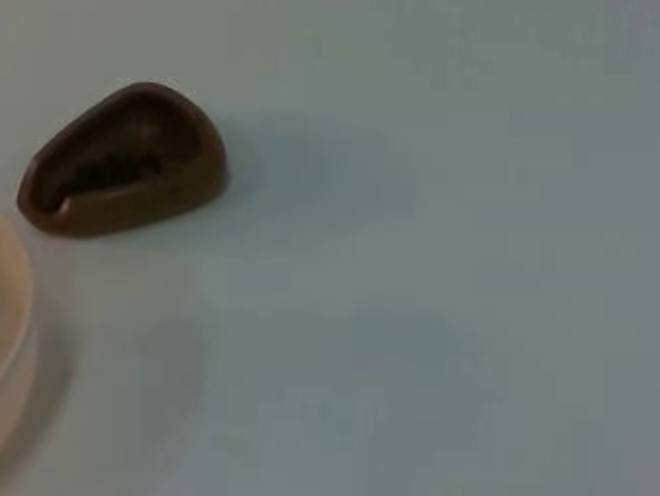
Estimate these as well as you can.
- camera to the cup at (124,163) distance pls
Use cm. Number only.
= 54.4
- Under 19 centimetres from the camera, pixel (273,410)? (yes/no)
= no
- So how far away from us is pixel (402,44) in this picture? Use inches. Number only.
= 24.5
